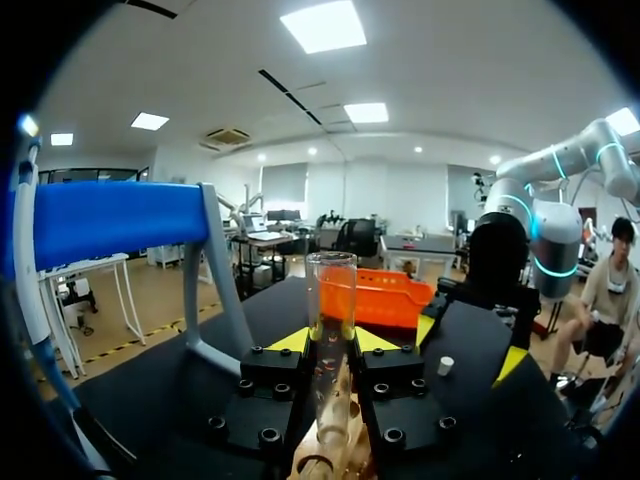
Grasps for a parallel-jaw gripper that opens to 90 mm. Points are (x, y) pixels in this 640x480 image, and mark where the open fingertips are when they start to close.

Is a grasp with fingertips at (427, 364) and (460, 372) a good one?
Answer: Yes

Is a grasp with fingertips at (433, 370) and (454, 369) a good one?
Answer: No

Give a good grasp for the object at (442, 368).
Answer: [[431, 360], [457, 381]]

